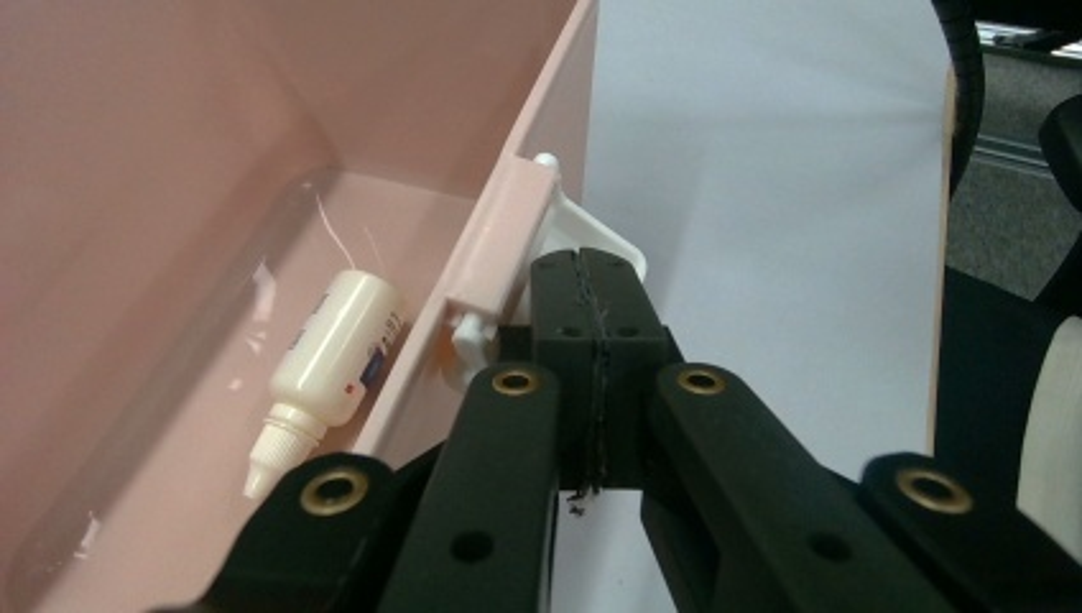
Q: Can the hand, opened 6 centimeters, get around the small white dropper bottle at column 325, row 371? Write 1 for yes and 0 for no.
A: 1
